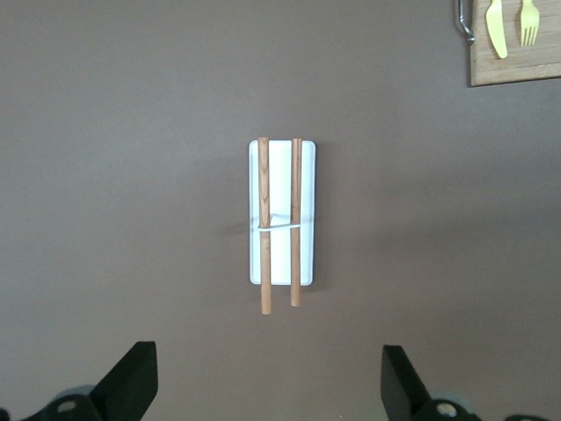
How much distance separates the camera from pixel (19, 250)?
around 67.7 centimetres
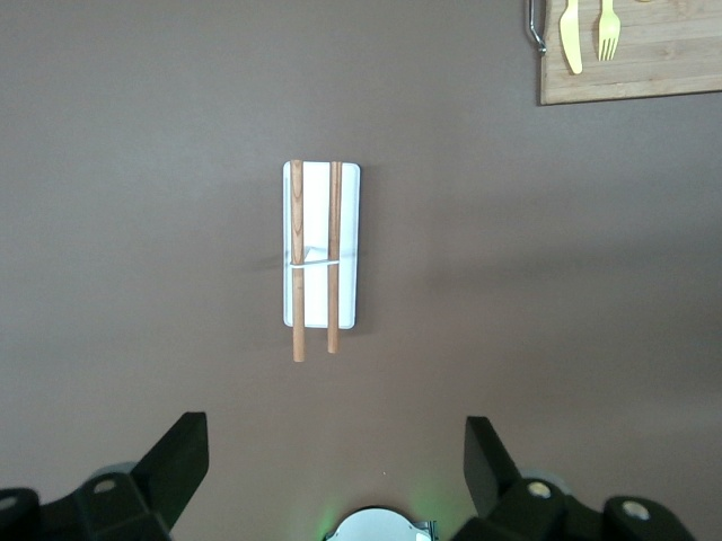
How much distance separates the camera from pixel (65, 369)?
around 67.6 centimetres
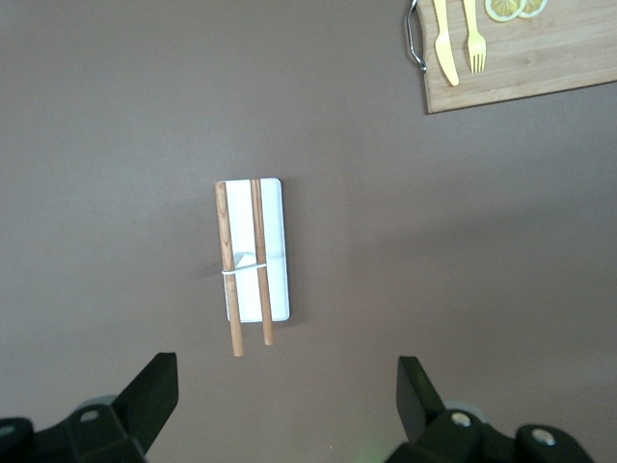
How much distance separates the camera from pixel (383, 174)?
around 60.7 centimetres
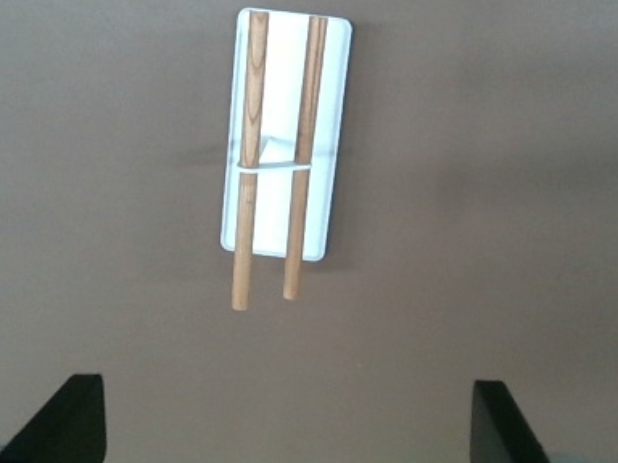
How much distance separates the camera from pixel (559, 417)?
around 68.7 centimetres
